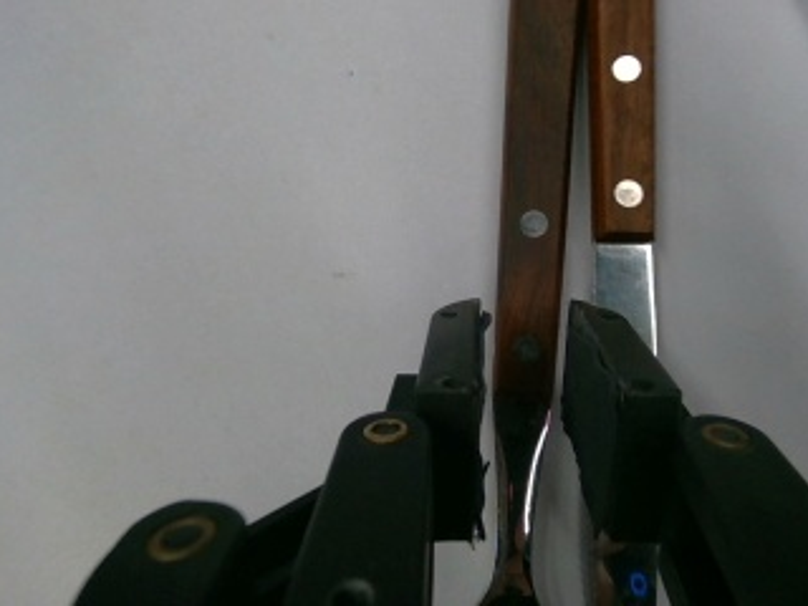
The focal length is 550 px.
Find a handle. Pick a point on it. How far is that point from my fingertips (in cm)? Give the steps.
Where the fingertips would meet: at (512, 335), depth ≈ 11.2 cm
Handle: at (609, 117), depth ≈ 11.6 cm
Forward = object depth − fingertip depth = 11.6 − 11.2 = 0.4 cm
Right of the fingertips ≈ 2.1 cm
Down from the fingertips ≈ -4.6 cm
Total distance = √(forward² + right² + down²) = √(0.4² + 2.1² + (-4.6)²) = 5.1 cm
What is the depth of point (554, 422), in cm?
10.2
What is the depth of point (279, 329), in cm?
12.4
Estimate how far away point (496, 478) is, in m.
0.117
